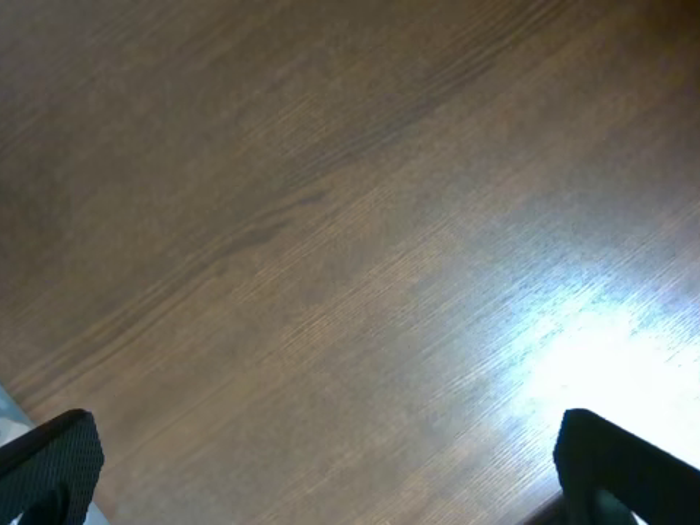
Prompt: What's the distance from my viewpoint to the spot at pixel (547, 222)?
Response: The camera is separated from the spot at pixel (547, 222) by 38.7 cm.

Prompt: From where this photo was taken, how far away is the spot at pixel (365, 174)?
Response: The distance between the lens and the spot at pixel (365, 174) is 37.2 cm.

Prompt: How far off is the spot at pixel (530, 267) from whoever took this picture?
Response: The estimated depth of the spot at pixel (530, 267) from the camera is 38.7 cm.

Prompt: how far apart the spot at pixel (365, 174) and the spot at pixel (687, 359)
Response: A straight line from the spot at pixel (365, 174) to the spot at pixel (687, 359) would be 30.4 cm long.

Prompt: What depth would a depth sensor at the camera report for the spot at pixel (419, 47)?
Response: Seen from the camera, the spot at pixel (419, 47) lies at a depth of 37.4 cm.

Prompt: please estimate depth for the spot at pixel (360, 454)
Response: From the lens, the spot at pixel (360, 454) is about 37.9 cm away.

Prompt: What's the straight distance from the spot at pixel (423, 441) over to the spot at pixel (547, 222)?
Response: The spot at pixel (423, 441) and the spot at pixel (547, 222) sit about 20.1 cm from each other.

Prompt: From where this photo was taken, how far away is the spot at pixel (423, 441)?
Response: The estimated depth of the spot at pixel (423, 441) from the camera is 38.3 cm.

